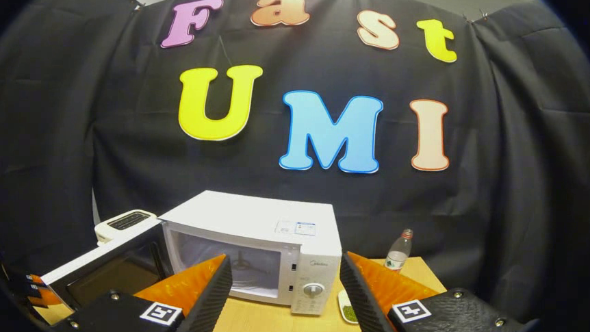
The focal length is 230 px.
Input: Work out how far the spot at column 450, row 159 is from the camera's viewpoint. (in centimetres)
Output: About 68.4 cm
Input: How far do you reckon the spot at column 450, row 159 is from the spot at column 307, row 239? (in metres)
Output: About 0.663 m
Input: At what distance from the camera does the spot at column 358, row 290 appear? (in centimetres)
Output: About 10.1 cm
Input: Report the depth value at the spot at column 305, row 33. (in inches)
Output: About 26.2 in
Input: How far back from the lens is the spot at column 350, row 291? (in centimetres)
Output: About 11.3 cm
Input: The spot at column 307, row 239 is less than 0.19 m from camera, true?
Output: No
